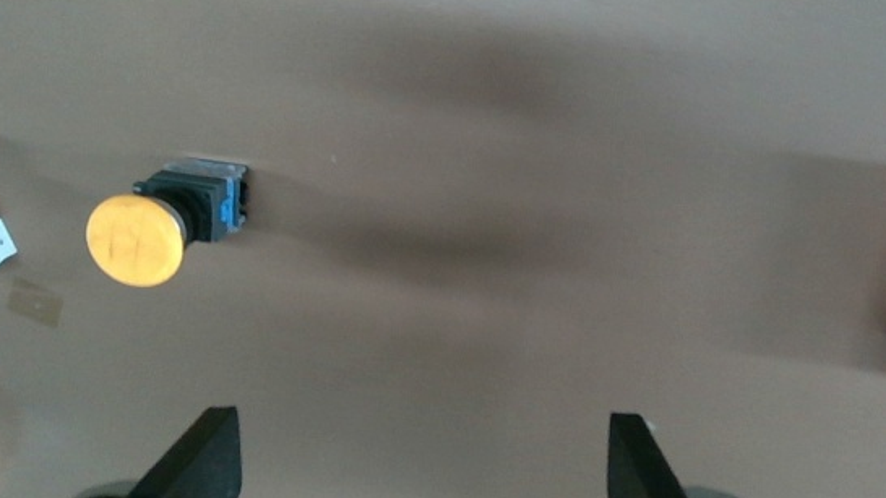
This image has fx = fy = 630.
Which side of centre, right or left, is the only one the yellow button at (x=133, y=232) is absent from? right
Where should a robot be, left or right of the yellow button at (x=133, y=232), to pull it away from the side edge of the picture it's nearest? right
